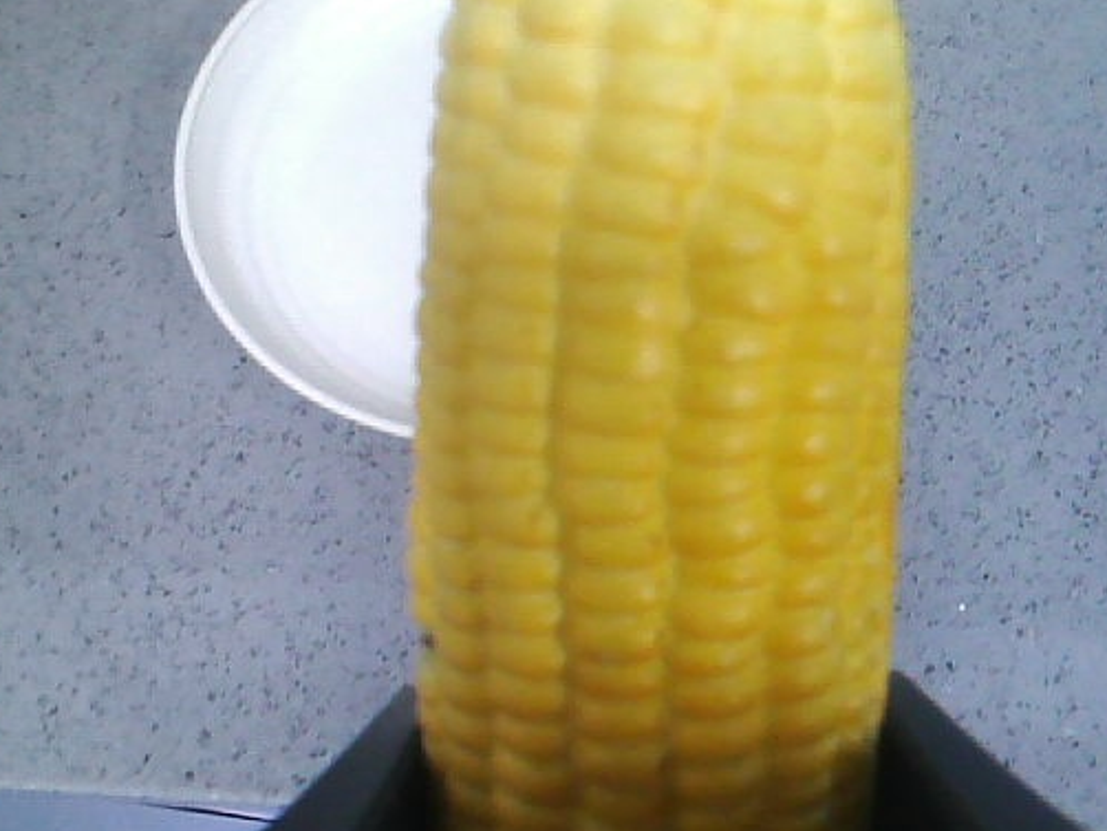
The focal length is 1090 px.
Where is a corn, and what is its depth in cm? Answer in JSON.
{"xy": [664, 314], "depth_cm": 8.4}
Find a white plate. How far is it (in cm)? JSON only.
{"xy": [307, 115], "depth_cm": 36.0}
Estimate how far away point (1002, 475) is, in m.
0.327
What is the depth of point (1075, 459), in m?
0.329
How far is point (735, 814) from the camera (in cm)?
9.2
